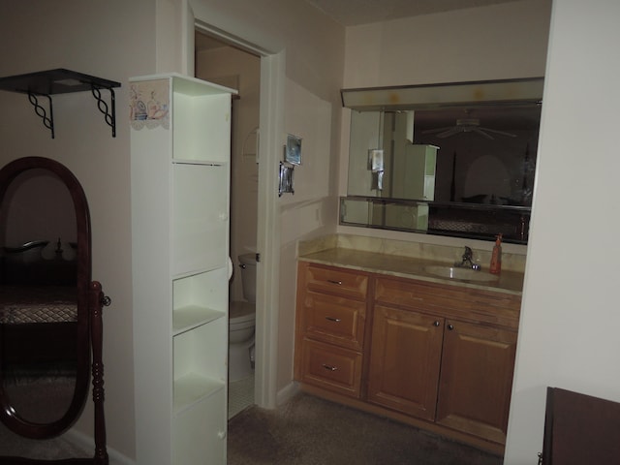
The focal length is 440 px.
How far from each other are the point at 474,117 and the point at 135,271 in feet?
7.07

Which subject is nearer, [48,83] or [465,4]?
[48,83]

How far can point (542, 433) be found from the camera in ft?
4.35

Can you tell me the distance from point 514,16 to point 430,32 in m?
0.48

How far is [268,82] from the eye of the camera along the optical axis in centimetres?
241

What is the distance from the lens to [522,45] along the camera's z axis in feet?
8.31

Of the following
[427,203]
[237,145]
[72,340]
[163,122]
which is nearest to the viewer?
[163,122]

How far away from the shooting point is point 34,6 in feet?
6.61

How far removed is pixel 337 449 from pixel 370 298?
32.4 inches

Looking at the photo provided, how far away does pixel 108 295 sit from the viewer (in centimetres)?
195

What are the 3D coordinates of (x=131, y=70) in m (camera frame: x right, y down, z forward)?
(-0.71, -0.64, 1.75)

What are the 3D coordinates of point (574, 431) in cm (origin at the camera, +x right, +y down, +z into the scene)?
(63, 47, 105)

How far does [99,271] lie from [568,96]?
189cm

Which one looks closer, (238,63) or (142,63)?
(142,63)

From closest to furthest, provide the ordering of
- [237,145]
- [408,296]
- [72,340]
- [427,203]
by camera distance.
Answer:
[72,340] < [408,296] < [427,203] < [237,145]

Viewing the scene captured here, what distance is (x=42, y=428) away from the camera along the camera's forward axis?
6.47 ft

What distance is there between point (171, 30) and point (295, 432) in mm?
2100

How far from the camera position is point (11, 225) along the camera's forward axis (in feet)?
6.72

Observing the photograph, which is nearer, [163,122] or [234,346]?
[163,122]

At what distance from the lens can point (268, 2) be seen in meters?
2.28

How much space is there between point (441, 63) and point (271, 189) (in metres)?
1.35

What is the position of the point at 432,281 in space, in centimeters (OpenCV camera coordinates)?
(66, 26, 238)

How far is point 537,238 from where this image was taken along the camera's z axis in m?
1.27
